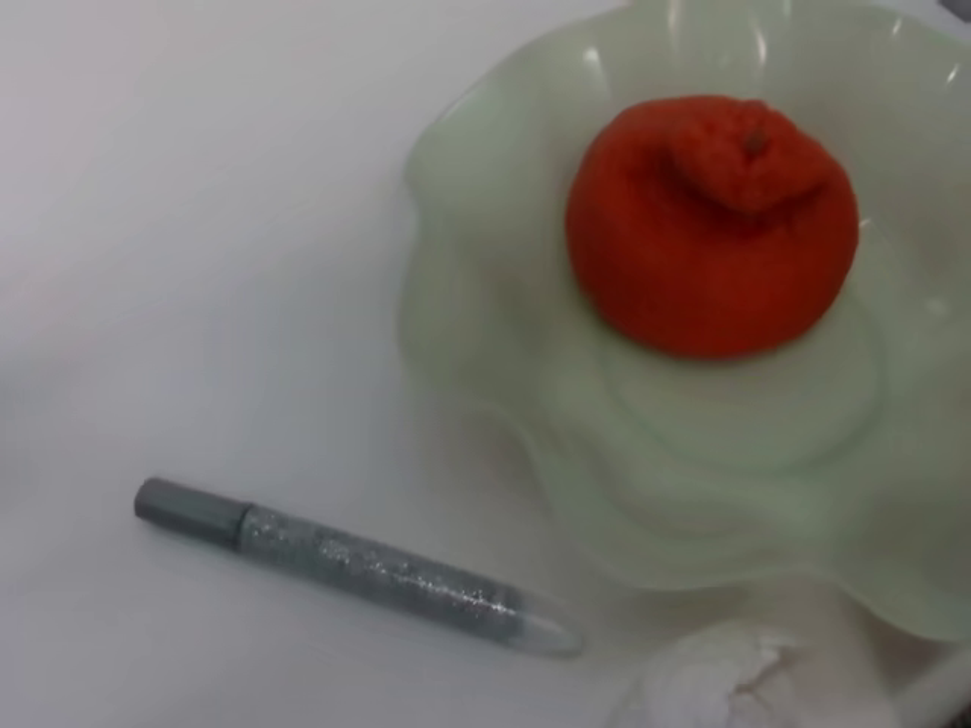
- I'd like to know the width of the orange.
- Just about 9 centimeters.
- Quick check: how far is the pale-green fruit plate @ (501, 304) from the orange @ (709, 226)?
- I get 7 centimeters.
